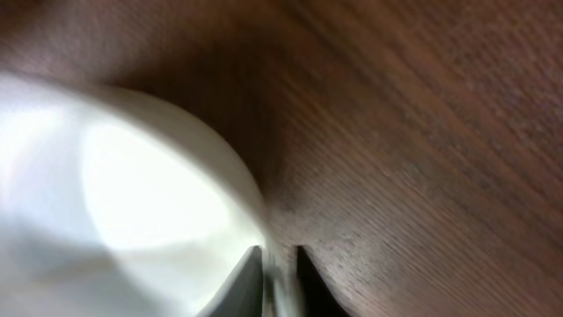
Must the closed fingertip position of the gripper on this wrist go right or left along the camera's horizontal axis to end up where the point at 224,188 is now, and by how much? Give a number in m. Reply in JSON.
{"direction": "left", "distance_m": 0.018}

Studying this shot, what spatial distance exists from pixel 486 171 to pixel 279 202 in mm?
73

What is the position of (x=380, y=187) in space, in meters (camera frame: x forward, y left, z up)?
(0.101, -0.035, -0.010)

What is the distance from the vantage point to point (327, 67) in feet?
0.283

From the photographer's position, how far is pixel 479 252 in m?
0.111

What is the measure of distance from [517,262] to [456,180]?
0.161 feet

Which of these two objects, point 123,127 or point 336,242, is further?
point 336,242

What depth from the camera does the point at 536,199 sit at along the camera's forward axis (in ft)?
0.335

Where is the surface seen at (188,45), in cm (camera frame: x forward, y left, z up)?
(8.4, 2.8, 3.4)

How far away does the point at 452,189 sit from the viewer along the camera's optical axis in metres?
0.101

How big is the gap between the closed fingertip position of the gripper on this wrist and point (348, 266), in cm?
3.5

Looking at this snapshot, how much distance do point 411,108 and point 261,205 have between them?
60mm

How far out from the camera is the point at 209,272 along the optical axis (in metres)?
0.110

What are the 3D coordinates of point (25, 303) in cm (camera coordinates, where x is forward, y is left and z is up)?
(11.6, 10.5, -5.9)

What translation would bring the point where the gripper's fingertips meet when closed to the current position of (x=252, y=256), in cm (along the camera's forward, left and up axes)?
(-1.2, 0.8, 0.5)

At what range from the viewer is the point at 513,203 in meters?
0.103

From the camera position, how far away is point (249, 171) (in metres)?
0.098

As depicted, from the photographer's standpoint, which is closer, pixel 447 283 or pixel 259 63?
pixel 259 63

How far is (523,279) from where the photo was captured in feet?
0.381

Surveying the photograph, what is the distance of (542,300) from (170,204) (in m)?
0.157

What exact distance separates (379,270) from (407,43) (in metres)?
0.085

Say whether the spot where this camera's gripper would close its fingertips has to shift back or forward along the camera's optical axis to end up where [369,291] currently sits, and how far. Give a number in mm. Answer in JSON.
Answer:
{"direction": "forward", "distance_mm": 23}

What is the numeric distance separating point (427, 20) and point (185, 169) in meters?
0.086

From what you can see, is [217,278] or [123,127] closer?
[123,127]

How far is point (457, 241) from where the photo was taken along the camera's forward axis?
4.31 inches
